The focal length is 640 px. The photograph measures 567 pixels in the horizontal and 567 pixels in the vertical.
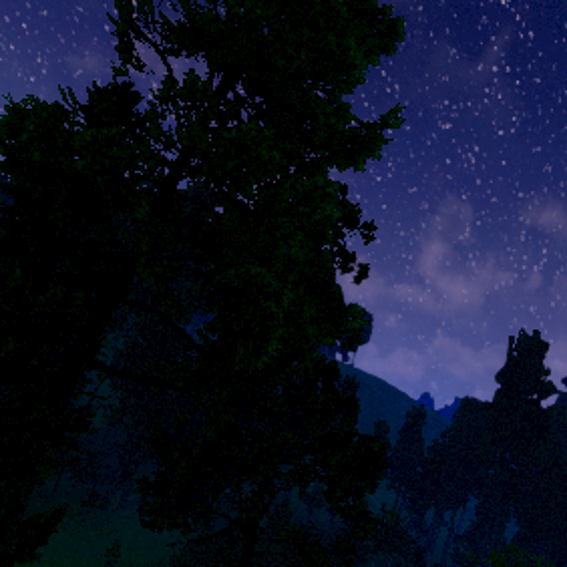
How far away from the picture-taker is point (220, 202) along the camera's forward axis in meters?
24.2

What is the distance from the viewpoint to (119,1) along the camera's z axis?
1963 centimetres

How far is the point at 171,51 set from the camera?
22.6m

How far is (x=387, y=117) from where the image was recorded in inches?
781

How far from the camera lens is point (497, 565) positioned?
64.6 metres
